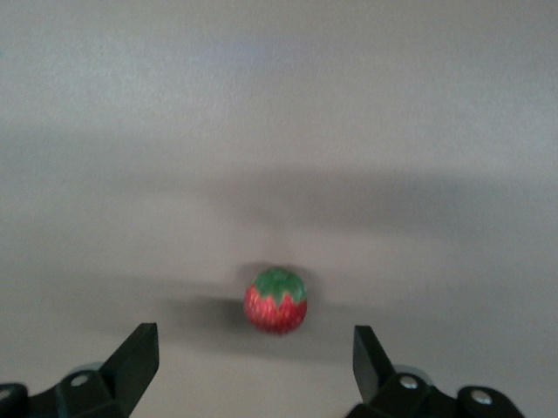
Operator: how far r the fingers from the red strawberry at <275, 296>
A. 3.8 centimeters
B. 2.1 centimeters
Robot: B
